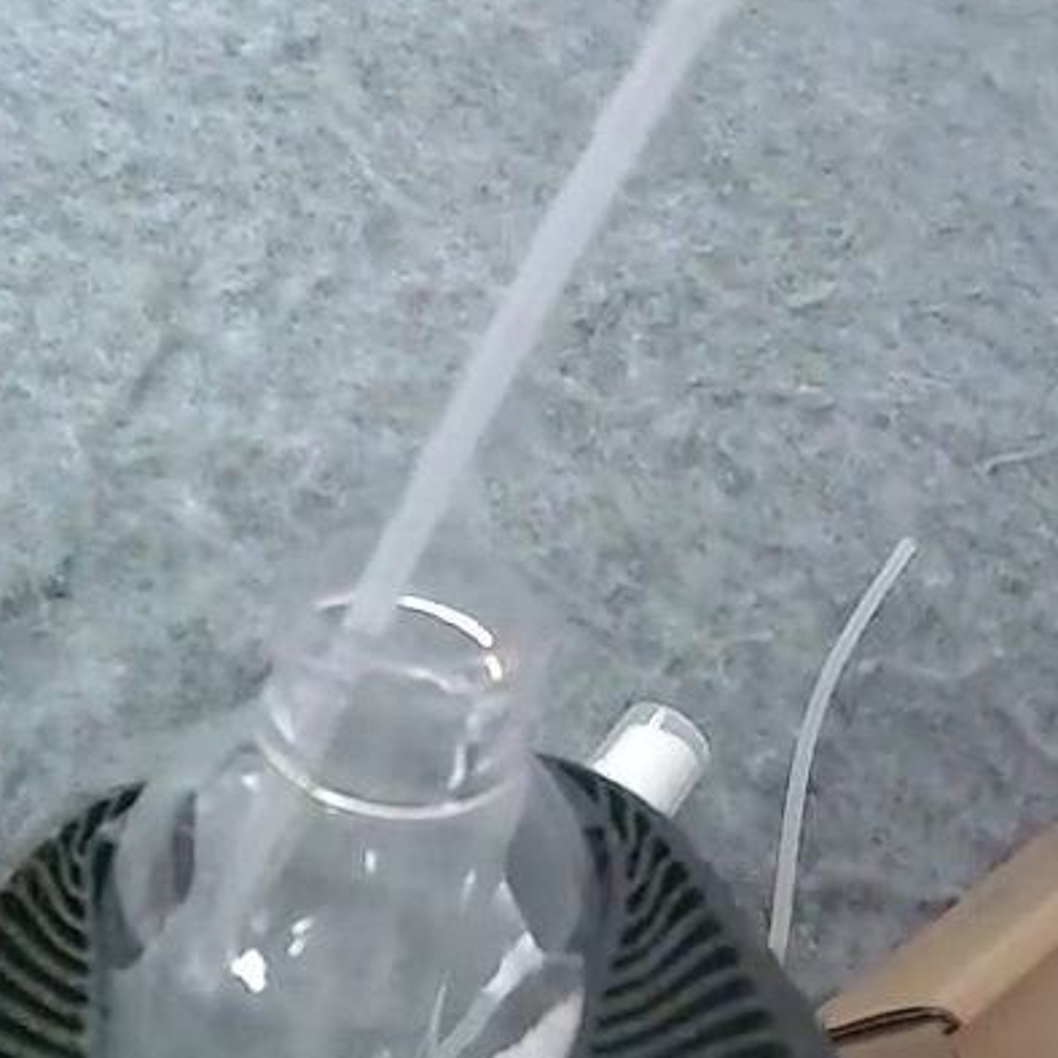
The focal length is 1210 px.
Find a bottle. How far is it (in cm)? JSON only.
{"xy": [275, 874], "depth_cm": 11.6}
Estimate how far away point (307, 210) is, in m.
0.277
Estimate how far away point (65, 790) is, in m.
0.210
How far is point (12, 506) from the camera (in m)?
0.233
